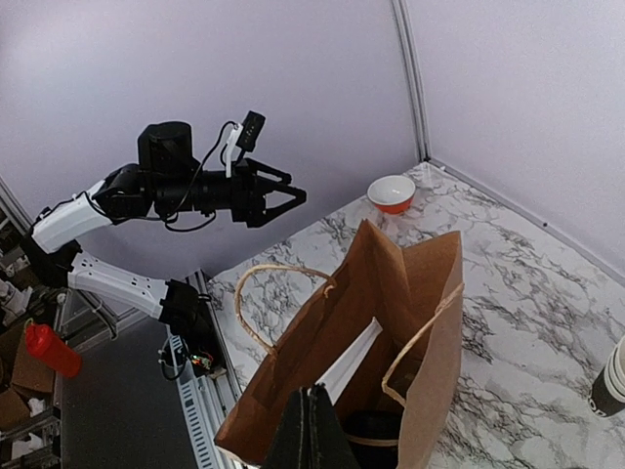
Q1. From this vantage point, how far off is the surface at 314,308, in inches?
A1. 11.9 in

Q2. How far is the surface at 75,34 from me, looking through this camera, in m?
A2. 0.478 m

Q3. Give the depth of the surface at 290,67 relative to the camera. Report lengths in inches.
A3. 27.8 in

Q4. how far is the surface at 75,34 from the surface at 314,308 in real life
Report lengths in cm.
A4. 67.2 cm

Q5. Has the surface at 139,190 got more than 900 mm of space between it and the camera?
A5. No

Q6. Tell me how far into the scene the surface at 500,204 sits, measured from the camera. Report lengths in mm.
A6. 713 mm

